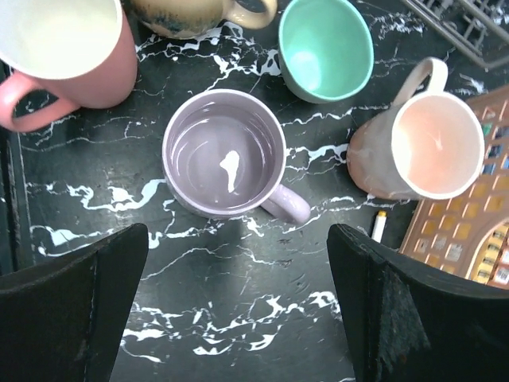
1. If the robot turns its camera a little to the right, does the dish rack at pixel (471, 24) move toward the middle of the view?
Yes.
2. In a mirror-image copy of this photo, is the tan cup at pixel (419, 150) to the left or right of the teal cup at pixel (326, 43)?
Left.
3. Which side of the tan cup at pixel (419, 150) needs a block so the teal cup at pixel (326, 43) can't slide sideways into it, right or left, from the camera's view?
Left.
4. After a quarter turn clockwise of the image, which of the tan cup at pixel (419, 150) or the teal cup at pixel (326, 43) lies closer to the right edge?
The teal cup.
